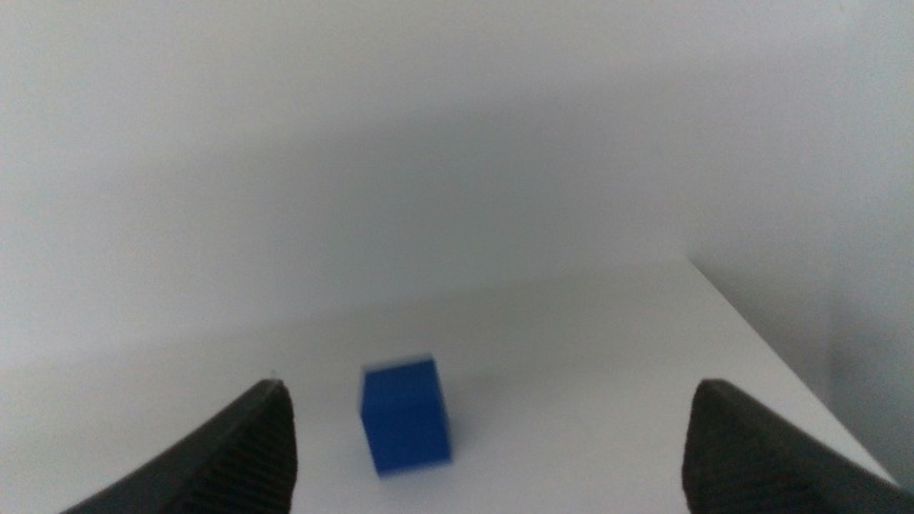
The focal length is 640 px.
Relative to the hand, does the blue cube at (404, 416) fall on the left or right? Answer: Left.
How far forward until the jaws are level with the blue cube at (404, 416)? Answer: Roughly 241 millimeters.
